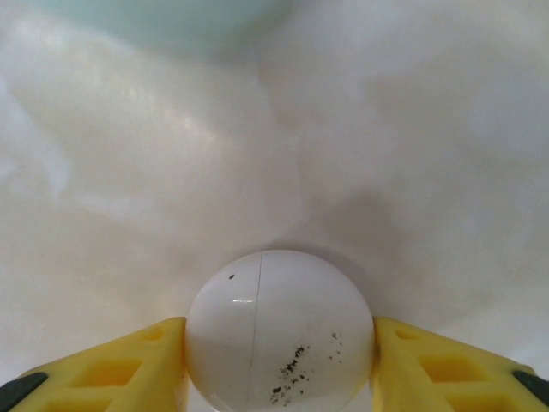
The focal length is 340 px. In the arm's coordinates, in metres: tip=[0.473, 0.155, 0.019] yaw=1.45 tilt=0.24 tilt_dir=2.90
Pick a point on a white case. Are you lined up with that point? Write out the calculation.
White case: at (276, 318)
Where the gripper would land: (276, 337)
Gap right in the picture: about -0.001 m
Gap up in the picture: about 0.014 m
Picture right, in the arm's axes = (cos(yaw), sin(yaw)) = (cos(1.45), sin(1.45)) = (0.121, 0.993)
Picture up, in the arm's axes = (-sin(yaw), cos(yaw)) = (-0.993, 0.121)
Move = gap right * picture right + gap up * picture up = -0.001 * (0.121, 0.993) + 0.014 * (-0.993, 0.121) = (-0.014, 0.001) m
New position = tip + move = (0.473, 0.155) + (-0.014, 0.001) = (0.459, 0.156) m
Length of the move = sqrt((-0.014)^2 + 0.001^2) = 0.014 m
Lined up (within 0.02 m)? 0.014 < 0.02, so yes
